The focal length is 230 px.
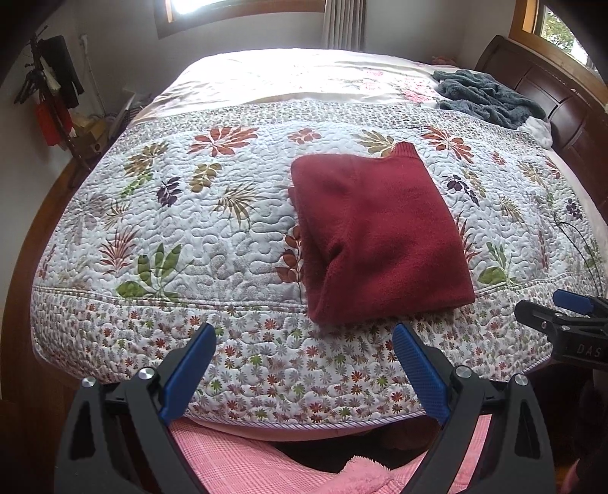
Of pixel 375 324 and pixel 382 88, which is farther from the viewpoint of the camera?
pixel 382 88

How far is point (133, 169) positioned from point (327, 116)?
1.772 ft

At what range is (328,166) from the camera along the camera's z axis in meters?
0.331

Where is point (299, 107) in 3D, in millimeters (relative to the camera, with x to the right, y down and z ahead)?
(-14, -447, 585)

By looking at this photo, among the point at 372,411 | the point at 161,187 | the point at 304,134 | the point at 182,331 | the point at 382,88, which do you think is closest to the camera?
the point at 372,411

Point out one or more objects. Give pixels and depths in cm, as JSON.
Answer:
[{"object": "red sweater", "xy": [376, 236], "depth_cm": 29.3}, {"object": "floral quilt", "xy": [182, 228], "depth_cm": 33.2}]

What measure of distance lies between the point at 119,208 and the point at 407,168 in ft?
1.879

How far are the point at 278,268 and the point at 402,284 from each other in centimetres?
16.5

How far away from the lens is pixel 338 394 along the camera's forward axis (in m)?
0.238

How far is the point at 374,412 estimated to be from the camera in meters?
0.228

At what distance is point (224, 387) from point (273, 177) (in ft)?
1.152

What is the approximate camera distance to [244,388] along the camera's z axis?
23.8 centimetres

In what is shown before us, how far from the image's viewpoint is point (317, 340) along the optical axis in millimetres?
272

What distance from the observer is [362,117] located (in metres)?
0.572

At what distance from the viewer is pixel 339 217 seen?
0.283 meters

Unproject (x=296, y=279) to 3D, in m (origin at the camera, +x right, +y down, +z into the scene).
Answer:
(-0.011, 0.028, 0.316)

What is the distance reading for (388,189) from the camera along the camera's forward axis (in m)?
0.335

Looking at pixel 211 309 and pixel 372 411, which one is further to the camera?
pixel 211 309
